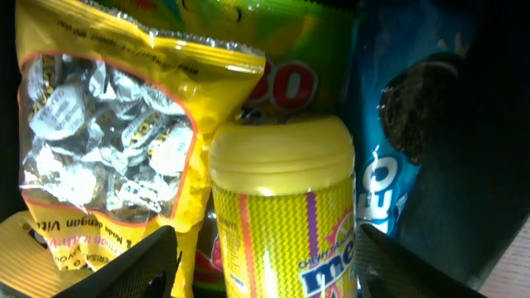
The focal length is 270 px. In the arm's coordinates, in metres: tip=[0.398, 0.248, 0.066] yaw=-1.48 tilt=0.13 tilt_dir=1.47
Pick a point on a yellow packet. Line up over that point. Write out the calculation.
Yellow packet: at (133, 88)
Where the gripper would land: (261, 246)
Offset right in the picture ≈ -0.057 m
Offset up in the picture ≈ 0.048 m
Picture right, in the arm's axes = (cos(yaw), sin(yaw)) = (cos(-1.48), sin(-1.48)) = (0.091, -0.996)
Picture up, in the arm's axes = (-sin(yaw), cos(yaw)) = (0.996, 0.091)
Move = offset right × picture right + offset up × picture up = -0.057 × (0.091, -0.996) + 0.048 × (0.996, 0.091) = (0.043, 0.061) m
Goal = tip + move = (0.398, 0.248) + (0.043, 0.061) = (0.441, 0.309) m
Length of the move = √(0.043² + 0.061²) = 0.075 m
Lined up before the move (within 0.02 m)? 0.075 ≥ 0.02, so no
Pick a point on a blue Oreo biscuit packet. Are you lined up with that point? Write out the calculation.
Blue Oreo biscuit packet: at (415, 33)
Where the gripper would land: (261, 246)
Offset right in the picture ≈ 0.047 m
Offset up in the picture ≈ 0.069 m
Picture right, in the arm's axes = (cos(yaw), sin(yaw)) = (cos(-1.48), sin(-1.48)) = (0.091, -0.996)
Picture up, in the arm's axes = (-sin(yaw), cos(yaw)) = (0.996, 0.091)
Move = offset right × picture right + offset up × picture up = 0.047 × (0.091, -0.996) + 0.069 × (0.996, 0.091) = (0.073, -0.041) m
Goal = tip + move = (0.398, 0.248) + (0.073, -0.041) = (0.471, 0.207) m
Length of the move = √(0.073² + (-0.041)²) = 0.084 m
Lined up (within 0.02 m)? 0.084 ≥ 0.02, so no
